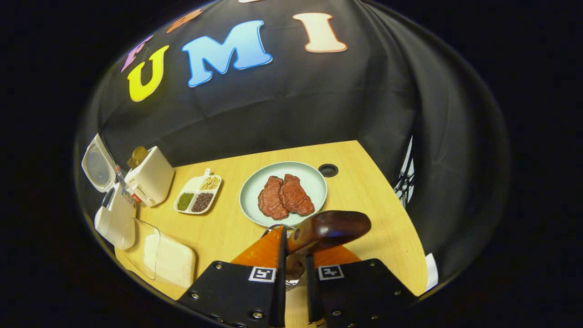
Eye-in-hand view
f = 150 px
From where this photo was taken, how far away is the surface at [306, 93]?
approx. 45.6 cm
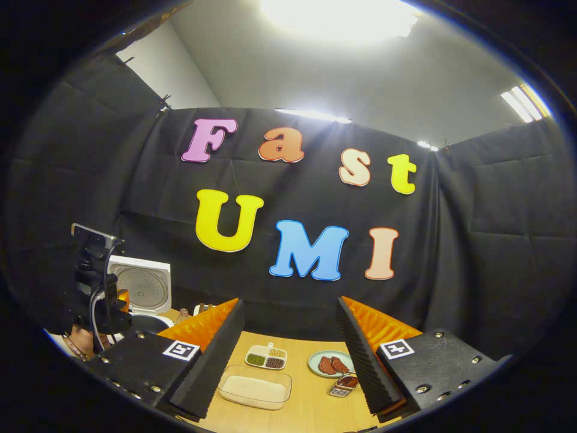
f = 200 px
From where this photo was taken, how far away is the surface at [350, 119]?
approx. 258.0 cm
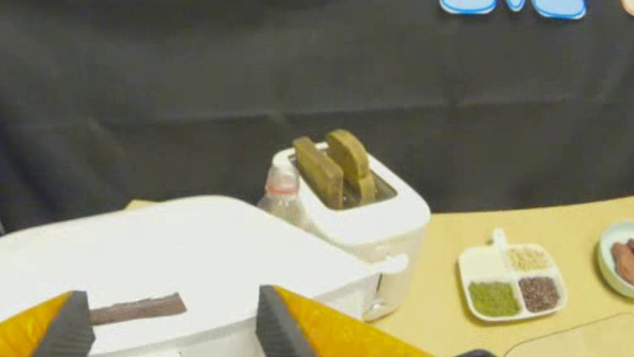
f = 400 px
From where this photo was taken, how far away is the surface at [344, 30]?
approx. 55.1 cm
